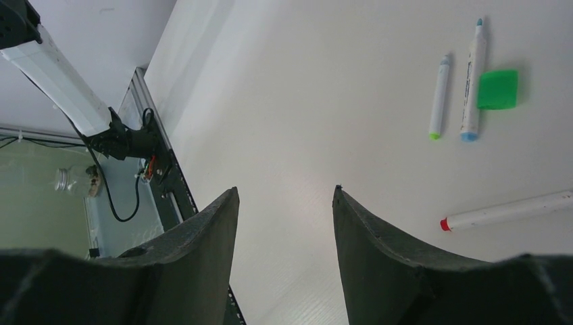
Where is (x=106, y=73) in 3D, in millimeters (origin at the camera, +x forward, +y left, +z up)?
(822, 520, 253)

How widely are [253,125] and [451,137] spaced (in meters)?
0.291

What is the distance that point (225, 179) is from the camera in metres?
0.501

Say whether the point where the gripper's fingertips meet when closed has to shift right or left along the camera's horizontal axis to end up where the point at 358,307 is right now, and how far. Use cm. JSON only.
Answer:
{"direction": "right", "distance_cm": 2.5}

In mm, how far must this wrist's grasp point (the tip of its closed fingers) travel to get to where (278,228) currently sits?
267

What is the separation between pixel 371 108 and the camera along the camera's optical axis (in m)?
0.330

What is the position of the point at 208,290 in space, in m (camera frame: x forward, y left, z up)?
(0.092, 0.025, -0.040)

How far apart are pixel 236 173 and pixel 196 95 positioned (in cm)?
22.5

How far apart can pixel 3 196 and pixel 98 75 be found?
2.401ft

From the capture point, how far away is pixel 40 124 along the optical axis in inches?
32.64

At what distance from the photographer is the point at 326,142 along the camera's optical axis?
36.8 cm

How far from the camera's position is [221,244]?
0.107 m

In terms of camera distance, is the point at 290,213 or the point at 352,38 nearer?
the point at 352,38

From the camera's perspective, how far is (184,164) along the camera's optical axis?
1.974 feet

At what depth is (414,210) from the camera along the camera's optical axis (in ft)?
0.939

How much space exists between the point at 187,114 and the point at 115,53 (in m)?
0.377

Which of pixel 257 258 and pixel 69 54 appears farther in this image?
pixel 69 54

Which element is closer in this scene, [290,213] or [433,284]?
[433,284]

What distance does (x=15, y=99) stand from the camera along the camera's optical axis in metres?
0.755

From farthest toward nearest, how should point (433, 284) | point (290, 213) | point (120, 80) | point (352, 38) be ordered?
point (120, 80) → point (290, 213) → point (352, 38) → point (433, 284)

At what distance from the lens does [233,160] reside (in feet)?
1.619

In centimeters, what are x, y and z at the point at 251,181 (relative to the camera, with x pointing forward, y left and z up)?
(45.5, 5.8, -3.0)

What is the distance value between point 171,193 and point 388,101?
0.486 m

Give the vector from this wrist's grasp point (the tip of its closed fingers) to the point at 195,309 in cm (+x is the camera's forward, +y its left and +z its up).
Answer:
(-7.0, 2.4, -2.3)

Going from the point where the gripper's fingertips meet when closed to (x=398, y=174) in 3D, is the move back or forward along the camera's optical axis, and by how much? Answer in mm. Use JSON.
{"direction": "forward", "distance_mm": 152}

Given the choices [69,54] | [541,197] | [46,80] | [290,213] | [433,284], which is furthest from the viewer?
[69,54]

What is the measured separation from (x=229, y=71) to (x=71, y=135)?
67.7cm
